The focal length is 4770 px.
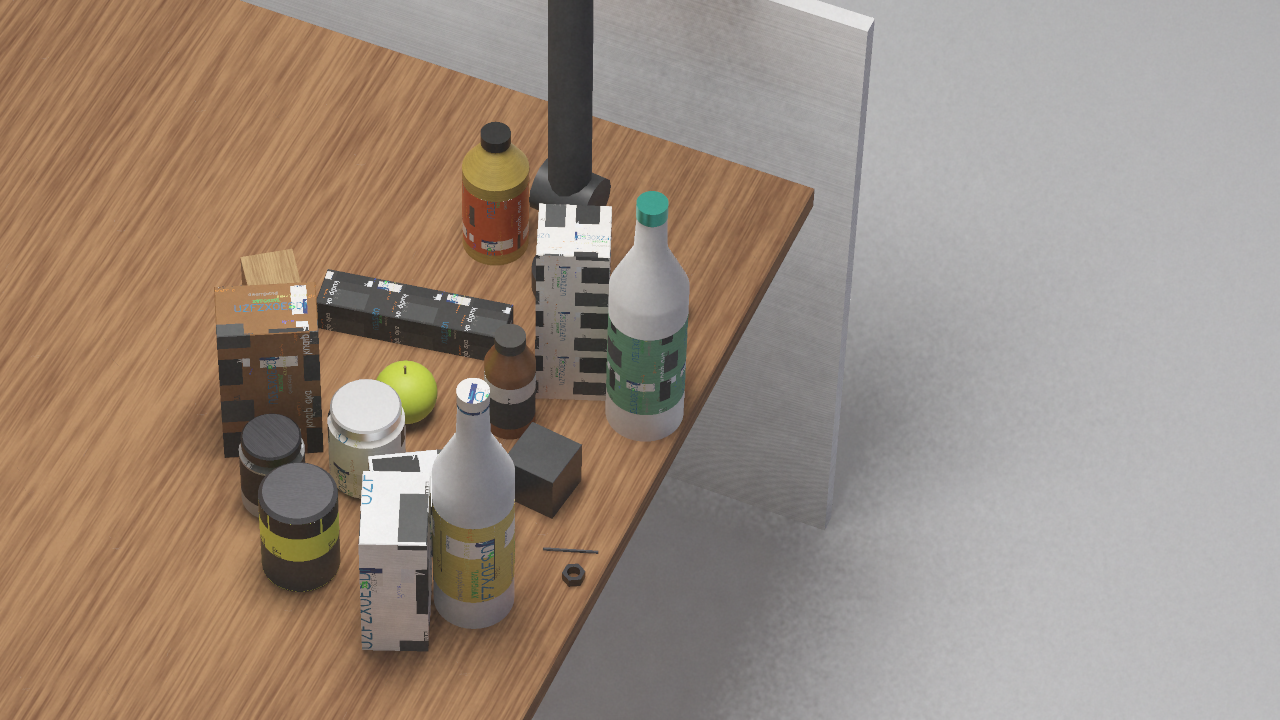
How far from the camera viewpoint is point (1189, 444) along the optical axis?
18.006ft

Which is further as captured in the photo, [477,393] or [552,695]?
[552,695]

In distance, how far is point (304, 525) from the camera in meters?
4.397

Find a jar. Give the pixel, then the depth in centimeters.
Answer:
[362, 430], 447.5 centimeters

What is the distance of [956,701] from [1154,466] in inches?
16.35

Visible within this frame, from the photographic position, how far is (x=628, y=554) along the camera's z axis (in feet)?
17.600

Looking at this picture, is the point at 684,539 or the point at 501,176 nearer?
the point at 501,176

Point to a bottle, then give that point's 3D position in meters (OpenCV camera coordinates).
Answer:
(510, 382), at (-0.123, 0.021, 4.538)

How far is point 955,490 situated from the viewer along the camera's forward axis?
17.834 ft

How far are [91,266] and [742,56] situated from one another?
701 millimetres

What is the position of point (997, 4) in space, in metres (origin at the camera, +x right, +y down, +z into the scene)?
(0.446, -0.443, 5.942)

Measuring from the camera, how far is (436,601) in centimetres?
445.9

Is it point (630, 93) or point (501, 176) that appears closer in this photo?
point (501, 176)

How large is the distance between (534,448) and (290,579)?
0.872 feet

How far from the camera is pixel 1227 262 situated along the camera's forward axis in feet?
18.608

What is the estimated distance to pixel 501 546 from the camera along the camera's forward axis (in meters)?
4.376

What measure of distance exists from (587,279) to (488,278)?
0.256 m

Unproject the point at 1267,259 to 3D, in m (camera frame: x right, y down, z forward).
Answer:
(0.747, -0.120, 5.676)

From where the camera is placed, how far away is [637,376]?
4533 mm
